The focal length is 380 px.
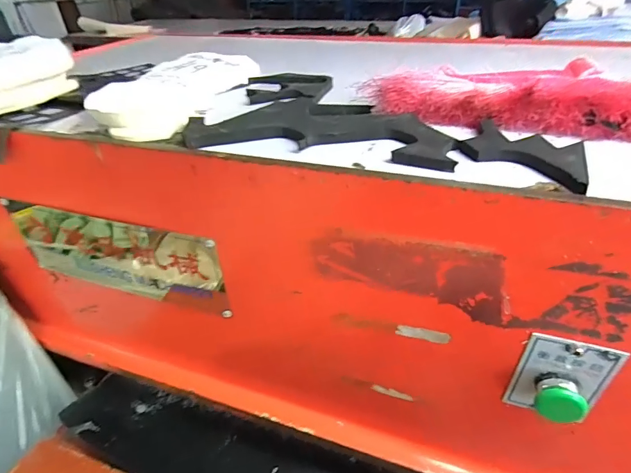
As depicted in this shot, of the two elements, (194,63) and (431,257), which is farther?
(194,63)

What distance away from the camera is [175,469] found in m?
0.498

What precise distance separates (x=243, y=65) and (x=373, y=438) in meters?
0.496

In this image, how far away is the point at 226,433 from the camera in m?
0.541

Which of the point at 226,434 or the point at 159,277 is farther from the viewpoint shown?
the point at 226,434

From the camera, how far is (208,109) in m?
0.405

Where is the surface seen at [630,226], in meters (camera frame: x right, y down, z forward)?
(0.177, -0.006, 0.213)

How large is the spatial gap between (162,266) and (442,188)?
28.5cm

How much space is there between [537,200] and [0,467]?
698 millimetres

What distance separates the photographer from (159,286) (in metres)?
0.406

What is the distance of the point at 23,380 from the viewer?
0.531m

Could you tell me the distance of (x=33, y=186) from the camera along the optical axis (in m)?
0.376

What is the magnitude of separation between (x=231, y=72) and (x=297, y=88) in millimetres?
112

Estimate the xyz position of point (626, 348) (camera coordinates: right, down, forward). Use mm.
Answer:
(215, 77, 261)

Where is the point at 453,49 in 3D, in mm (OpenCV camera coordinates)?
(219, -298, 605)

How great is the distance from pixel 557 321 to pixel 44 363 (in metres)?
0.660

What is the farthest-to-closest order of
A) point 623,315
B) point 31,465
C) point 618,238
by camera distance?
1. point 31,465
2. point 623,315
3. point 618,238

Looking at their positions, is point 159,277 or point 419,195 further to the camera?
point 159,277

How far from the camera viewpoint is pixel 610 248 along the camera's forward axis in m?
0.226

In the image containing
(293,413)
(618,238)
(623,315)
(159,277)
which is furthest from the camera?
(293,413)

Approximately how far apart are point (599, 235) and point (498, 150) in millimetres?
85

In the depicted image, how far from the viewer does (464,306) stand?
0.948 ft

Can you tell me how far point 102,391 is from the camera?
0.587 metres
